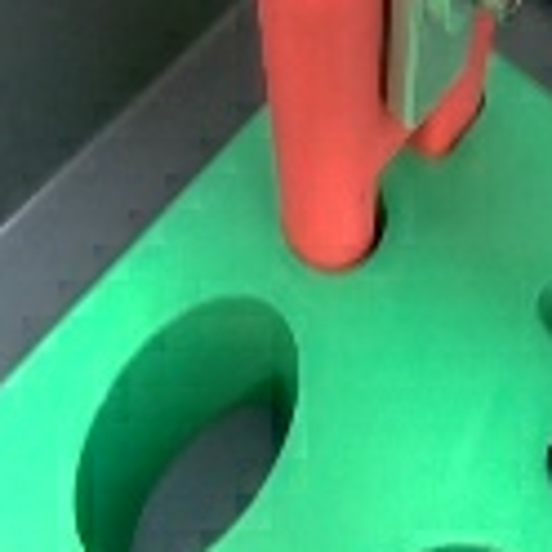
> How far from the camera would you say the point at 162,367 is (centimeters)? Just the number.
17.8
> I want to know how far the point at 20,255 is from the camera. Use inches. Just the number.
9.4
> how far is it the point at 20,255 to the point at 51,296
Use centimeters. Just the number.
1.8
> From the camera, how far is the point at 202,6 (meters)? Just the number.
0.270
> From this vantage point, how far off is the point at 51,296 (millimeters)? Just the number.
232
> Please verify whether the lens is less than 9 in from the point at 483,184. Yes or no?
yes
